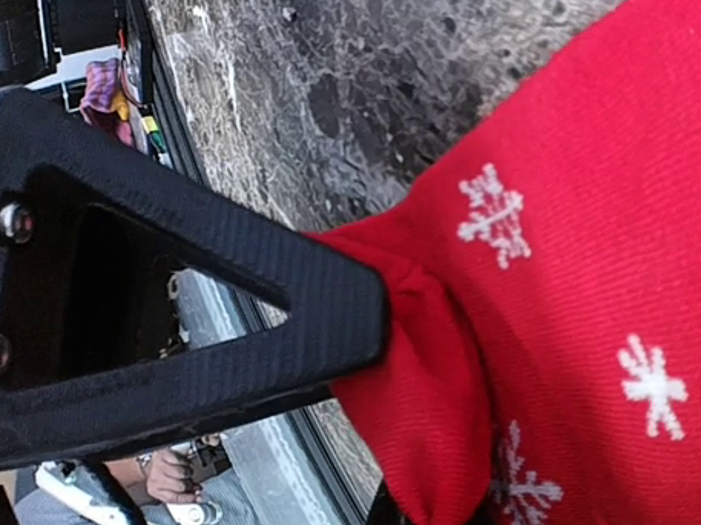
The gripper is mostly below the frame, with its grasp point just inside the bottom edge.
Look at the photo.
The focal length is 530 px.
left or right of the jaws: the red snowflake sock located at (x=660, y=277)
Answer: Right
